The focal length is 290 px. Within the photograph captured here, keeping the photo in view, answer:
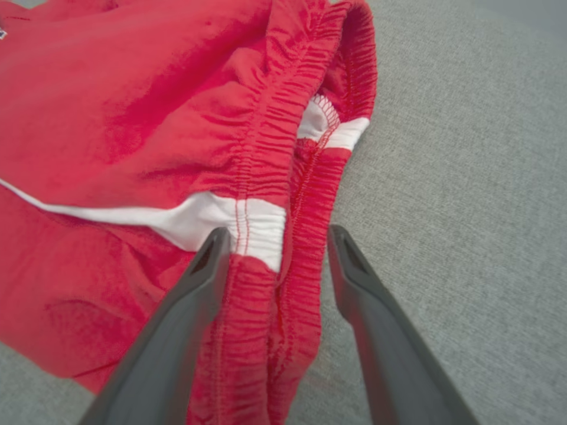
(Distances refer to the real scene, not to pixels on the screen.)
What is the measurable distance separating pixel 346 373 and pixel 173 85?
14.7cm

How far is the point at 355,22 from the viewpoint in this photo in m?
0.144

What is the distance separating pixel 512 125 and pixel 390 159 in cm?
8.4

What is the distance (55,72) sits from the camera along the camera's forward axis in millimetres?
128

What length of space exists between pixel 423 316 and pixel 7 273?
172 mm

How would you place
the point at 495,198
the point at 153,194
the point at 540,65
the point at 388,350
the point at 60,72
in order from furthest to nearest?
the point at 540,65 → the point at 495,198 → the point at 60,72 → the point at 153,194 → the point at 388,350

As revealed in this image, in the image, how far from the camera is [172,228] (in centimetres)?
10.5

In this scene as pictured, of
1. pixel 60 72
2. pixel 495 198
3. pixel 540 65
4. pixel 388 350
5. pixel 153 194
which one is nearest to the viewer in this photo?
pixel 388 350

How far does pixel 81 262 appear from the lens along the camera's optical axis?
0.107 m

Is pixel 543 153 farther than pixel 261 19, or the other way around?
pixel 543 153

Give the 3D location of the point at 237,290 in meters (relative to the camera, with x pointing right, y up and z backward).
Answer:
(-0.016, -0.026, -0.097)

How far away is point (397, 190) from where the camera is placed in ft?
0.491

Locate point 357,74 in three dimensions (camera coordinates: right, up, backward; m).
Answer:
(0.037, 0.070, -0.149)

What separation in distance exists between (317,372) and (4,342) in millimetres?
124

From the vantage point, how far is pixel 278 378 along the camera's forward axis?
10.4 cm

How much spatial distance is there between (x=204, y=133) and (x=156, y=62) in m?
0.055

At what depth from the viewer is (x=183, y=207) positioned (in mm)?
102

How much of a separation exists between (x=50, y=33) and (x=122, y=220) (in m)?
0.122

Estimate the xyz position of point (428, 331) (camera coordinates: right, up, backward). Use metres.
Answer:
(0.060, -0.050, -0.125)

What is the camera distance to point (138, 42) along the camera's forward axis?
0.132 m

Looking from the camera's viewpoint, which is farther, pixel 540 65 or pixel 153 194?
pixel 540 65

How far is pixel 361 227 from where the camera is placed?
0.140 meters

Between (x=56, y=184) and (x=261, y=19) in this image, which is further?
(x=261, y=19)
